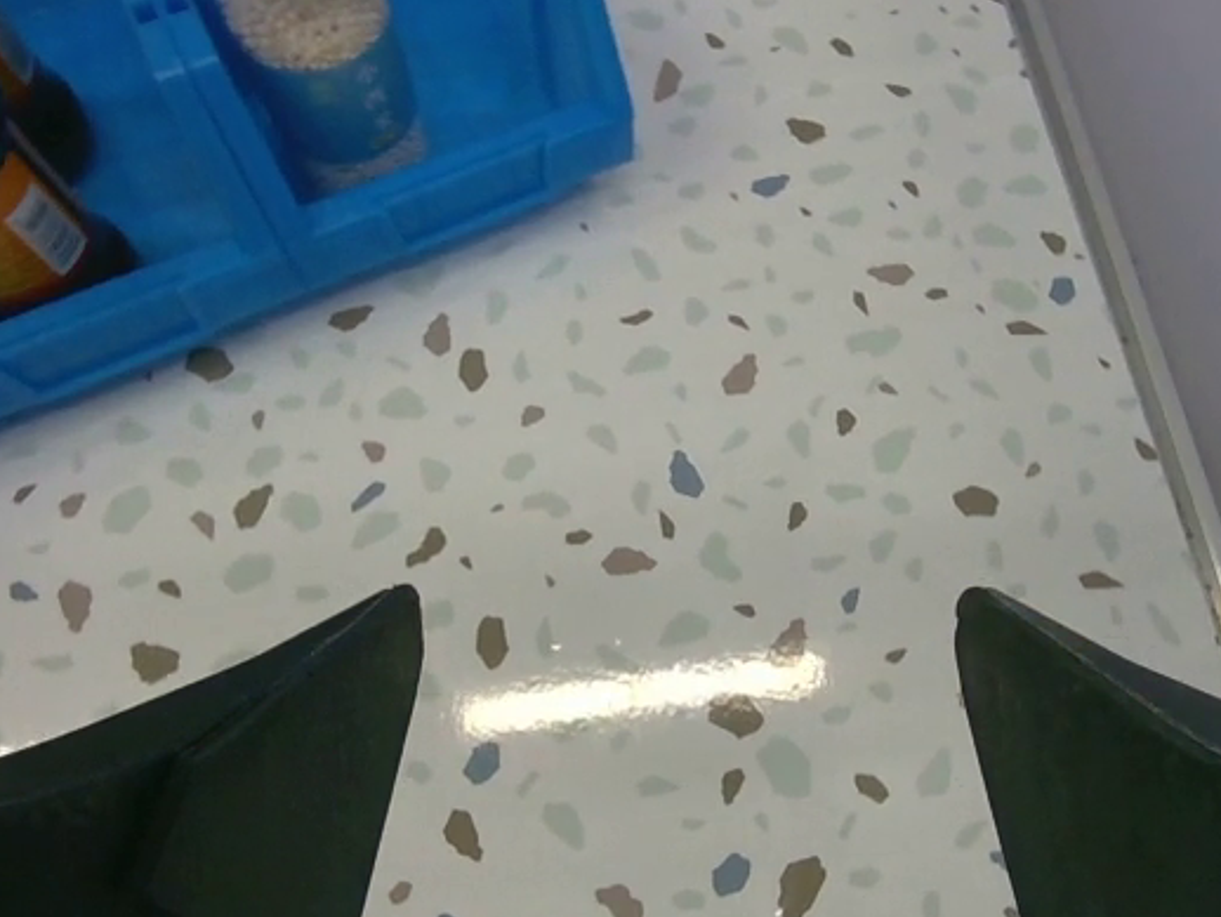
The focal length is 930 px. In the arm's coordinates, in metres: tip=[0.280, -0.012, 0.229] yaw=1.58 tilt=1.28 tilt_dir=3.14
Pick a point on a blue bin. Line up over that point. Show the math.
Blue bin: pixel (500, 20)
Going straight down, the gripper lands at: (669, 775)
Gap right in the picture ≈ -0.090 m
Gap up in the picture ≈ 0.364 m
Picture right, in the arm's axes = (cos(yaw), sin(yaw)) = (cos(1.58), sin(1.58)) = (-0.009, 1.000)
Picture up, in the arm's axes = (-sin(yaw), cos(yaw)) = (-1.000, -0.009)
Move = gap right * picture right + gap up * picture up = -0.090 * (-0.009, 1.000) + 0.364 * (-1.000, -0.009) = (-0.363, -0.093) m
New position = tip + move = (0.280, -0.012) + (-0.363, -0.093) = (-0.083, -0.105) m
Distance to move = sqrt((-0.363)^2 + (-0.093)^2) = 0.375 m
Already lined up (within 0.02 m)? 0.375 >= 0.02, so no
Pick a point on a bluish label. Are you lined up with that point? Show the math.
Bluish label: pixel (342, 114)
Going straight down, the gripper lands at: (669, 775)
Gap right in the picture ≈ -0.131 m
Gap up in the picture ≈ 0.237 m
Picture right, in the arm's axes = (cos(yaw), sin(yaw)) = (cos(1.58), sin(1.58)) = (-0.009, 1.000)
Picture up, in the arm's axes = (-sin(yaw), cos(yaw)) = (-1.000, -0.009)
Move = gap right * picture right + gap up * picture up = -0.131 * (-0.009, 1.000) + 0.237 * (-1.000, -0.009) = (-0.236, -0.133) m
New position = tip + move = (0.280, -0.012) + (-0.236, -0.133) = (0.044, -0.145) m
Distance to move = sqrt((-0.236)^2 + (-0.133)^2) = 0.271 m
Lined up (within 0.02 m)? 0.271 >= 0.02, so no
